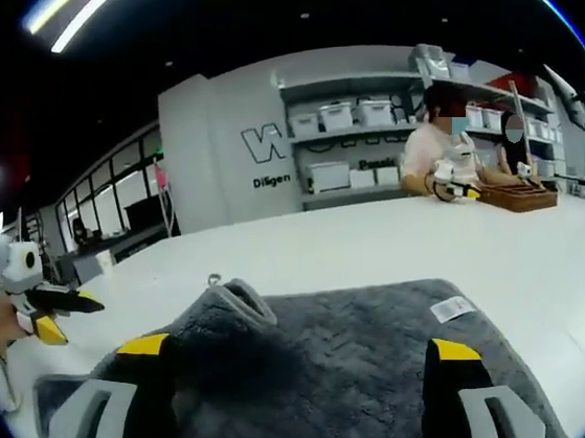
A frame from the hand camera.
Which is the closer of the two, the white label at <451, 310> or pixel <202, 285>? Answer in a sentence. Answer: Between the white label at <451, 310> and pixel <202, 285>, the one more in the foreground is the white label at <451, 310>.
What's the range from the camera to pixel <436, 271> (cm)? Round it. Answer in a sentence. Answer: The estimated depth of pixel <436, 271> from the camera is 27 cm.
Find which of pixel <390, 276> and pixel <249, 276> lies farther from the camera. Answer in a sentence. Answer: When pixel <390, 276> and pixel <249, 276> are compared by camera distance, the farther is pixel <249, 276>.
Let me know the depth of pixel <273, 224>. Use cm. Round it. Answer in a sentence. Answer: The z-distance from the camera to pixel <273, 224> is 86 cm.
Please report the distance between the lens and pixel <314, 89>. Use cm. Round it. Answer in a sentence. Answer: The distance between the lens and pixel <314, 89> is 201 cm.
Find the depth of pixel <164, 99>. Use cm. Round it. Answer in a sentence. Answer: Seen from the camera, pixel <164, 99> lies at a depth of 240 cm.
